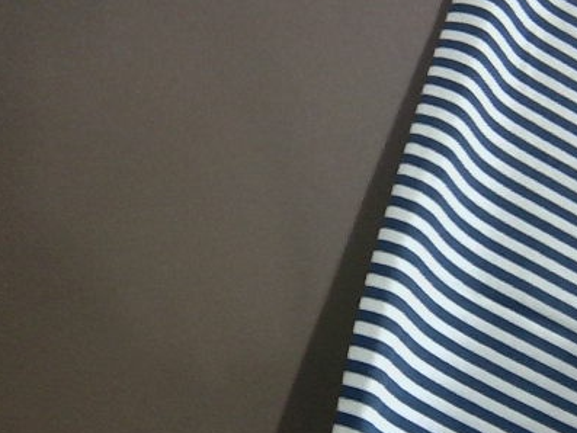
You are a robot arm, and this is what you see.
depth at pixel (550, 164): 21.7 cm
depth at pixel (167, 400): 18.1 cm
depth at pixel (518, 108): 21.9 cm
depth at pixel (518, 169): 21.4 cm
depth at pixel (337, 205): 19.8 cm
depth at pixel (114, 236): 18.6 cm
